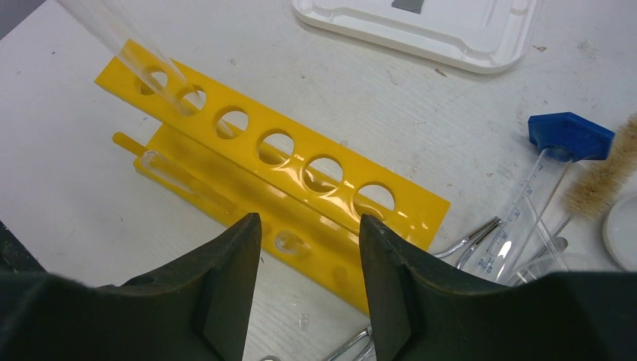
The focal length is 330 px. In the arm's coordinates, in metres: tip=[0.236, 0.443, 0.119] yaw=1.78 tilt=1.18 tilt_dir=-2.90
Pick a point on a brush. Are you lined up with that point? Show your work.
Brush: pixel (589, 197)
Going straight down, the gripper lands at: (322, 244)
Gap right in the image ≈ 0.199 m
Gap up in the image ≈ 0.031 m
Image right, in the arm's axes = (cos(yaw), sin(yaw)) = (cos(1.78), sin(1.78)) = (-0.208, 0.978)
Image up, in the arm's axes = (-sin(yaw), cos(yaw)) = (-0.978, -0.208)
Move = gap right · image right + gap up · image up = 0.199 · (-0.208, 0.978) + 0.031 · (-0.978, -0.208) = (-0.072, 0.188) m
New position = tip + move = (0.236, 0.443) + (-0.072, 0.188) = (0.164, 0.631) m
Length of the move = √((-0.072)² + 0.188²) = 0.201 m
Lined up (within 0.02 m)? 0.201 ≥ 0.02, so no
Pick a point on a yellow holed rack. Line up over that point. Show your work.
Yellow holed rack: pixel (226, 171)
Going straight down, the gripper lands at: (322, 244)
Gap right in the image ≈ -0.076 m
Gap up in the image ≈ 0.058 m
Image right, in the arm's axes = (cos(yaw), sin(yaw)) = (cos(1.78), sin(1.78)) = (-0.208, 0.978)
Image up, in the arm's axes = (-sin(yaw), cos(yaw)) = (-0.978, -0.208)
Move = gap right · image right + gap up · image up = -0.076 · (-0.208, 0.978) + 0.058 · (-0.978, -0.208) = (-0.041, -0.086) m
New position = tip + move = (0.236, 0.443) + (-0.041, -0.086) = (0.195, 0.357) m
Length of the move = √((-0.041)² + (-0.086)²) = 0.095 m
Lined up before the move (within 0.02 m)? 0.095 ≥ 0.02, so no
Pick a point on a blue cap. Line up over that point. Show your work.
Blue cap: pixel (560, 131)
Going straight down, the gripper lands at: (322, 244)
Gap right in the image ≈ 0.170 m
Gap up in the image ≈ 0.072 m
Image right, in the arm's axes = (cos(yaw), sin(yaw)) = (cos(1.78), sin(1.78)) = (-0.208, 0.978)
Image up, in the arm's axes = (-sin(yaw), cos(yaw)) = (-0.978, -0.208)
Move = gap right · image right + gap up · image up = 0.170 · (-0.208, 0.978) + 0.072 · (-0.978, -0.208) = (-0.106, 0.151) m
New position = tip + move = (0.236, 0.443) + (-0.106, 0.151) = (0.130, 0.594) m
Length of the move = √((-0.106)² + 0.151²) = 0.184 m
Lined up before the move (within 0.02 m)? 0.184 ≥ 0.02, so no
